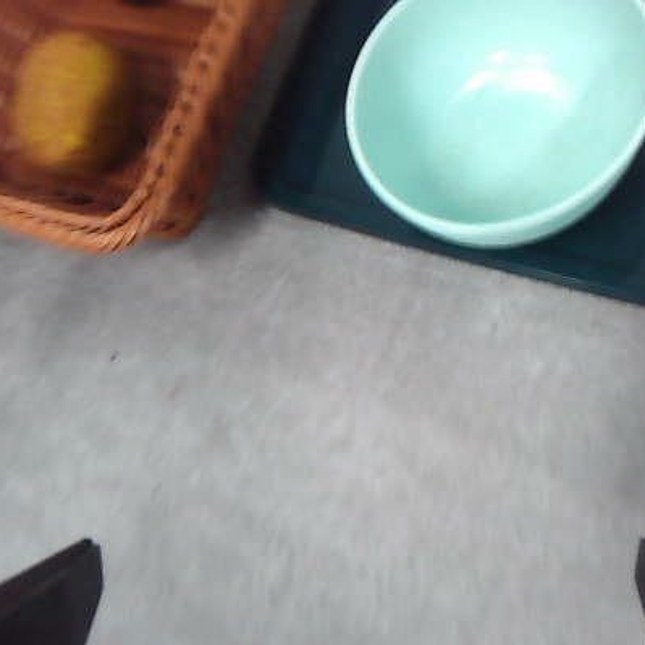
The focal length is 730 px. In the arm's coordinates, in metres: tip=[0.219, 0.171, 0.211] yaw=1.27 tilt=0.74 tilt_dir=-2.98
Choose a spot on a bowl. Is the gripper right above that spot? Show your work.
Bowl: pixel (505, 113)
Where the gripper would land: (545, 583)
Error right in the picture: about -0.004 m
Error up in the picture: about 0.204 m
Picture right, in the arm's axes = (cos(yaw), sin(yaw)) = (cos(1.27), sin(1.27)) = (0.296, 0.955)
Picture up, in the arm's axes = (-sin(yaw), cos(yaw)) = (-0.955, 0.296)
Move = error right * picture right + error up * picture up = -0.004 * (0.296, 0.955) + 0.204 * (-0.955, 0.296) = (-0.196, 0.057) m
New position = tip + move = (0.219, 0.171) + (-0.196, 0.057) = (0.023, 0.228) m
Length of the move = sqrt((-0.196)^2 + 0.057^2) = 0.204 m
Lined up (within 0.02 m)? 0.204 >= 0.02, so no
